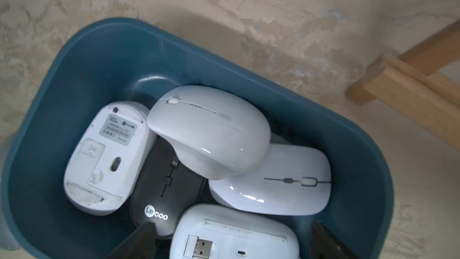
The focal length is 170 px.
Input: how far do the fingers have to go forward to get to the dark teal storage box located at x=121, y=60
(in cm) A rough figure will do.
Output: approximately 11 centimeters
Input: how far do the fingers have to go forward to get to the wooden easel located at x=403, y=80
(in cm) A rough figure will do.
Output: approximately 6 centimeters
Input: pointing at the dark teal storage box located at x=121, y=60: required horizontal and vertical move
(in cm) A rough figure will do.
Output: 10 centimeters to the left, 7 centimeters up
